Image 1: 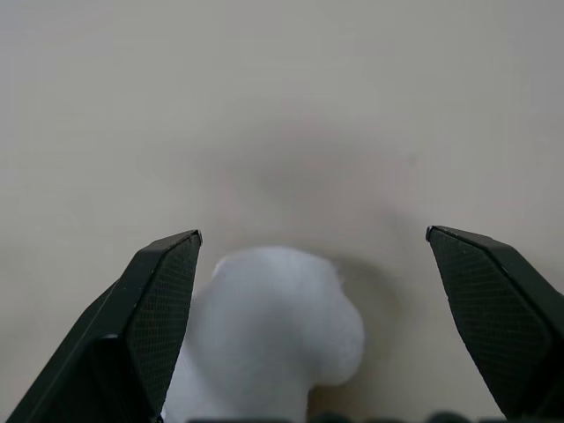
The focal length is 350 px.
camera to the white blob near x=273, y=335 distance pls 9.8 cm
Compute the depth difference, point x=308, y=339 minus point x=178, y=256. 2.4 cm
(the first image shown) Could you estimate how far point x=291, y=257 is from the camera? 12.3 cm
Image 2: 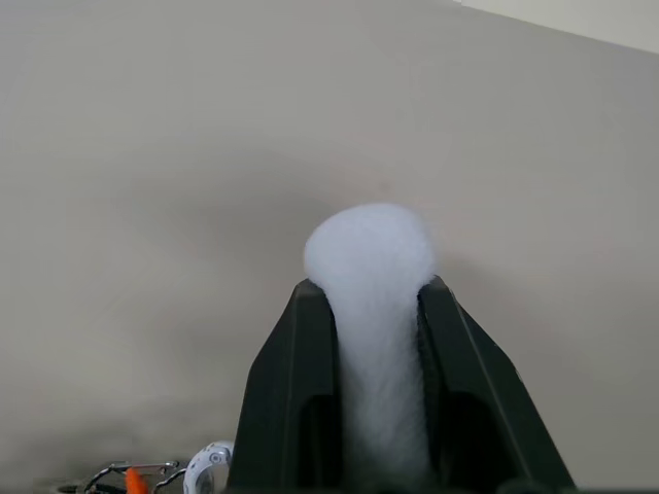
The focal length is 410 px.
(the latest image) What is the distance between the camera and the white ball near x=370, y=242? 8.0 cm
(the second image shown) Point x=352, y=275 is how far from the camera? 7.6 cm
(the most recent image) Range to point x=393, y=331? 7.0 cm
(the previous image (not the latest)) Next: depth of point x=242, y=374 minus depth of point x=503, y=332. 2.3 cm
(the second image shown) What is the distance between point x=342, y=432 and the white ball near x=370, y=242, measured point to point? 3.5 cm
